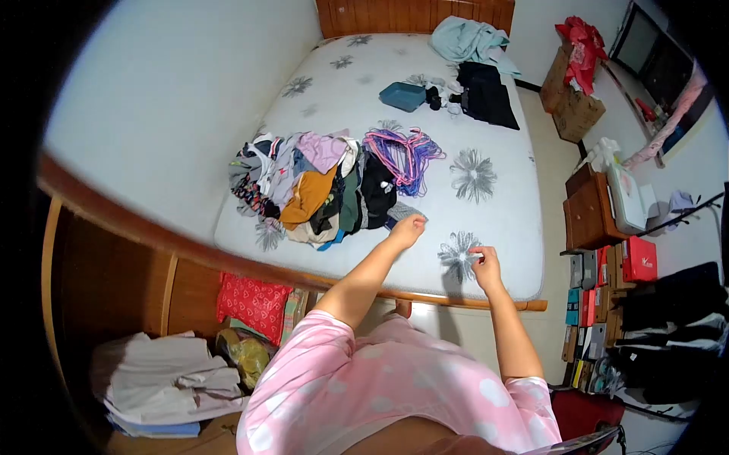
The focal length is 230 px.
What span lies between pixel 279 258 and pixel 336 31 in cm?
211.7

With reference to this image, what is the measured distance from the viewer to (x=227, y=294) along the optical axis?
1.133 m

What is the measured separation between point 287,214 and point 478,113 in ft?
3.923

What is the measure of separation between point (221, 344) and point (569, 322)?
7.460 feet

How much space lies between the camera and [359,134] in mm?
1194

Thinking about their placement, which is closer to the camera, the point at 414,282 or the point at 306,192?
the point at 306,192

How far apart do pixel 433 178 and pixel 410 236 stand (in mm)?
633

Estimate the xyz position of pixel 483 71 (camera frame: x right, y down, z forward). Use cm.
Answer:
(67.4, -112.8, 120.7)

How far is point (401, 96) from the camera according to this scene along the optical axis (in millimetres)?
1285

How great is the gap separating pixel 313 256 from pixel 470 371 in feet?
2.890

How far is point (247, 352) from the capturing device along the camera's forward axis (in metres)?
1.038

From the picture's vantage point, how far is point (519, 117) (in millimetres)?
1153

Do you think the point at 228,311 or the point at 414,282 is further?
the point at 228,311

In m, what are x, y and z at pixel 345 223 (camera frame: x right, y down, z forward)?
(-0.165, -0.046, 0.948)

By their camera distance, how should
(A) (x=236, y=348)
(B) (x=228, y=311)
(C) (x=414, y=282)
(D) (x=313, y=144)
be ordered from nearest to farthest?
1. (D) (x=313, y=144)
2. (C) (x=414, y=282)
3. (A) (x=236, y=348)
4. (B) (x=228, y=311)

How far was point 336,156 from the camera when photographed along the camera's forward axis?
0.823m

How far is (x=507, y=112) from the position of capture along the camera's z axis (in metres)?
1.145

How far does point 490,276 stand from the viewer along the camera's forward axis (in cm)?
48.6

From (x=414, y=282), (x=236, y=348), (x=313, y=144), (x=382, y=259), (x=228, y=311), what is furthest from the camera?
(x=228, y=311)

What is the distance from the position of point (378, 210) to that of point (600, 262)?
143.5cm

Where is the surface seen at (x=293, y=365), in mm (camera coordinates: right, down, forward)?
(-117, 165, 244)

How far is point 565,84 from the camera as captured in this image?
4.231 ft
